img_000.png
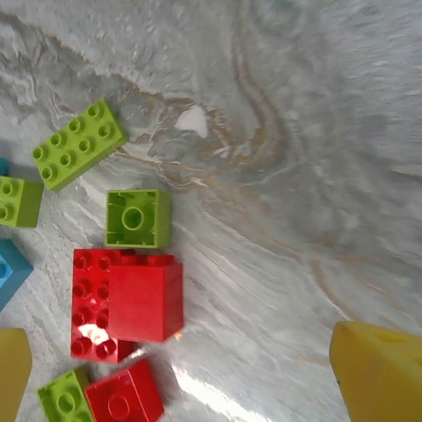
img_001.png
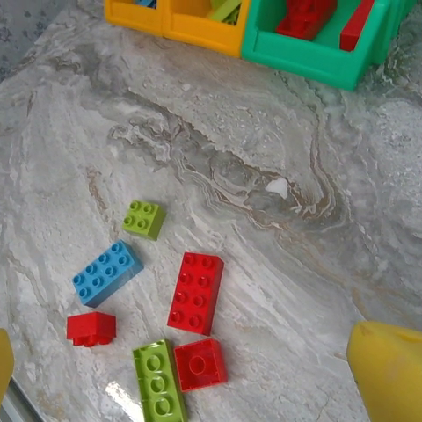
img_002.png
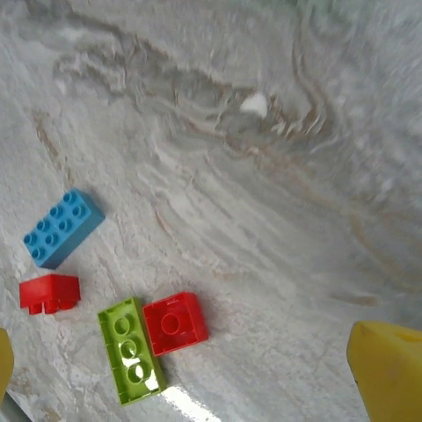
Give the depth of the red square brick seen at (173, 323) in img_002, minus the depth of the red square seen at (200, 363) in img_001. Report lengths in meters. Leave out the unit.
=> -0.040
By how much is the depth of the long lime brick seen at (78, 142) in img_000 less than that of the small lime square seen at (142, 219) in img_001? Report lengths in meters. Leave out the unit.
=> 0.114
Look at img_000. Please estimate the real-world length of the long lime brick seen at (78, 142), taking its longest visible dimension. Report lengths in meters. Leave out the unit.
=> 0.064
